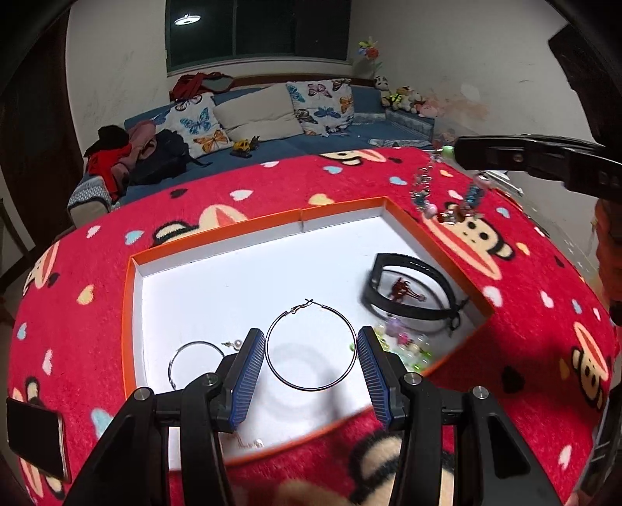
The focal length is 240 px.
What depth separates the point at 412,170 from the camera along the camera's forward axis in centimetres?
41.8

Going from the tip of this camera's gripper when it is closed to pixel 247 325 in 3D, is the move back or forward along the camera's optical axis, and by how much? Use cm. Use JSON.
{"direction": "forward", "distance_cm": 5.4}

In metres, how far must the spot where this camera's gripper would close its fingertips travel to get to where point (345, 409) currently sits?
0.069

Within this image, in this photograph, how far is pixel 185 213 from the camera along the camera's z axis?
288 mm

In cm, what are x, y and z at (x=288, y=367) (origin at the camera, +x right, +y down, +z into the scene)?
(-1.7, 7.1, 16.5)

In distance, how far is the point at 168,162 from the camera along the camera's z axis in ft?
3.255

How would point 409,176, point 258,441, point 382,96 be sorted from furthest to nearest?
1. point 382,96
2. point 409,176
3. point 258,441

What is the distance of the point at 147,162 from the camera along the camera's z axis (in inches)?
38.42

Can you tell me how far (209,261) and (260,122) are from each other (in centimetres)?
158.9

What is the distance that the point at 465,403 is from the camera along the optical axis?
0.063 meters

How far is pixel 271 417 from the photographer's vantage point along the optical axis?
0.139 metres

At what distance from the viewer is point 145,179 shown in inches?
38.07

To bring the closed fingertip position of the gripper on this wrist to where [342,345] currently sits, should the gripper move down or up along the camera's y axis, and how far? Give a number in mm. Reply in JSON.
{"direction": "down", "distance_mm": 23}

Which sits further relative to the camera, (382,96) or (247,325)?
(382,96)

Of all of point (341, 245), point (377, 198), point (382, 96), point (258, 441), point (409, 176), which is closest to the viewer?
point (258, 441)

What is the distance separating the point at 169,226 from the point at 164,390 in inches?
8.31

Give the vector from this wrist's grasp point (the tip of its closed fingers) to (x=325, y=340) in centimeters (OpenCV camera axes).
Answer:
(1.1, 2.0, 5.1)

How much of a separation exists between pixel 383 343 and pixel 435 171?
1.407 feet

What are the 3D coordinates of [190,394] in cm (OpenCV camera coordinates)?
(-4.3, 4.4, 6.9)

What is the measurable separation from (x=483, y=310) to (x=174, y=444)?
0.283 metres

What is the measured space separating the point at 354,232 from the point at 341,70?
2.936 m

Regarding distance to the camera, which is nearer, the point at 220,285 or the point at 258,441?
the point at 258,441

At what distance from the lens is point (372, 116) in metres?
1.881

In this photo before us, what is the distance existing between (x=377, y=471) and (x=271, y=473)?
7.1 cm

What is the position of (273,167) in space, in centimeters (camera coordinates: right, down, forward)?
(-6.6, -17.6, 38.1)

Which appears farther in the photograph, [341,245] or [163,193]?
[163,193]

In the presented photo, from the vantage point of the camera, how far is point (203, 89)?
1.211 meters
